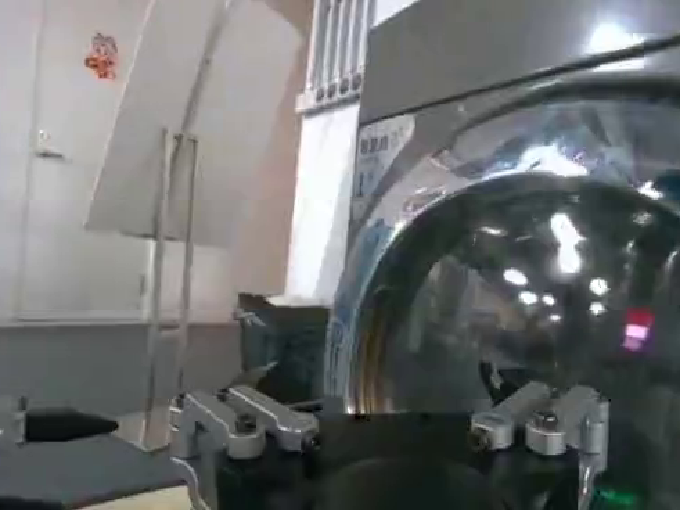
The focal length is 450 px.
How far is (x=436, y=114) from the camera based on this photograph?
1.727ft

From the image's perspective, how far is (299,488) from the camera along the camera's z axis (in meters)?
0.12

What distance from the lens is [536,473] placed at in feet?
0.40

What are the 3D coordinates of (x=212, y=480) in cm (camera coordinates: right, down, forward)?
(-3.6, 6.4, 12.8)

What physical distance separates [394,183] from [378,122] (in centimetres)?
9.8

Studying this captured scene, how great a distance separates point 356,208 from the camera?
2.072 ft

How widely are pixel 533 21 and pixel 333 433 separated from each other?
18.13 inches

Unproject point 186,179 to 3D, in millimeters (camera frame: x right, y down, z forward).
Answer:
(-489, -240, 1465)

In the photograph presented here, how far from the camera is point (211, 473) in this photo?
130 millimetres

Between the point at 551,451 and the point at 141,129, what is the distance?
1.42 m

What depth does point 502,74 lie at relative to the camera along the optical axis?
0.46 metres

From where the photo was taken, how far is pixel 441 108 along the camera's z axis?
0.52 meters

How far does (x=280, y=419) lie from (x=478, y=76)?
455mm

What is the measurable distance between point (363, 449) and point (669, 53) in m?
0.39

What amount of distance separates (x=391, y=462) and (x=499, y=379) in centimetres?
7.2

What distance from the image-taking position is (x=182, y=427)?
14.5cm

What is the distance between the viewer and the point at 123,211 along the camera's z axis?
138.3 centimetres

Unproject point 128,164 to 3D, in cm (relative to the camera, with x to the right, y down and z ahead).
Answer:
(-61.7, -26.4, 134.2)
